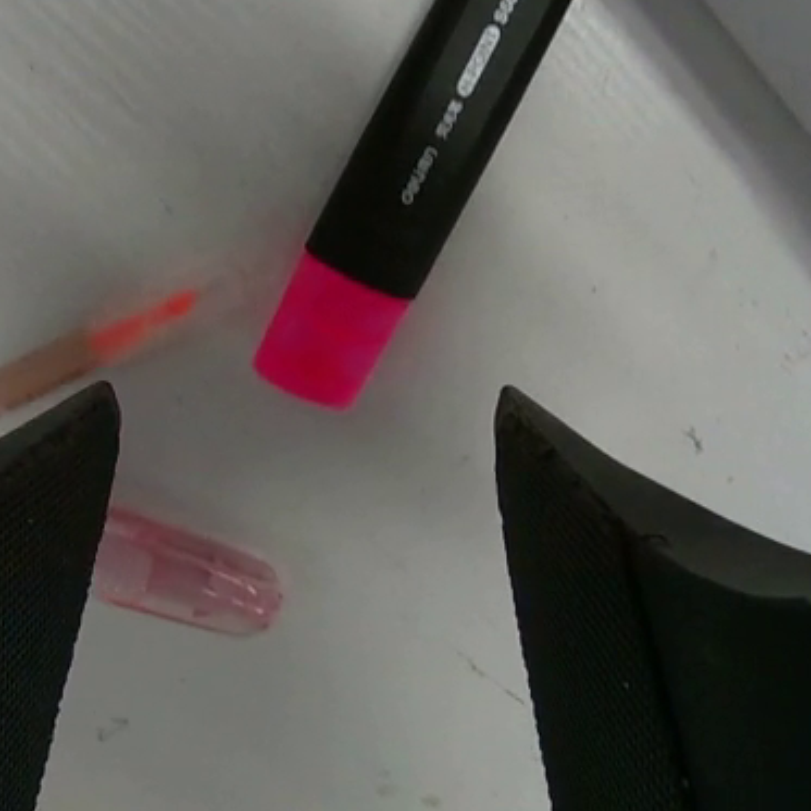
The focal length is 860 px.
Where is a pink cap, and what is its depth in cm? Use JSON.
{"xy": [331, 329], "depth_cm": 19.0}
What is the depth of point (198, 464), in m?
0.224
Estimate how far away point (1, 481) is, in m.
0.099
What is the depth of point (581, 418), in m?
0.216
